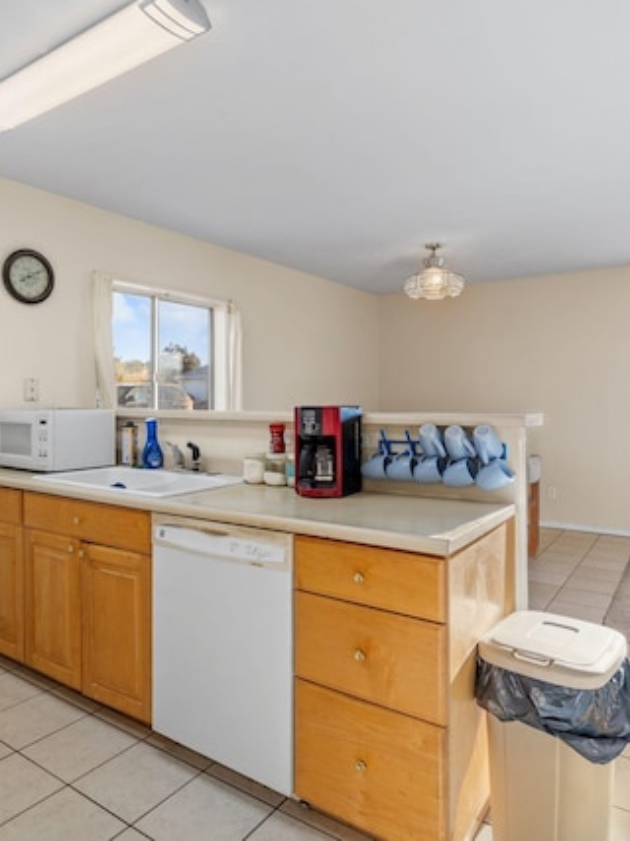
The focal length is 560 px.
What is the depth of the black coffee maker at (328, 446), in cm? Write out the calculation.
Endpoints: (328, 405), (328, 498)
True span ≈ 34.6 cm
Span in the image = 498 - 405 = 93 px
Depth = focal length × true span / span in the image = 560 × 34.6 / 93 = 208.3 cm
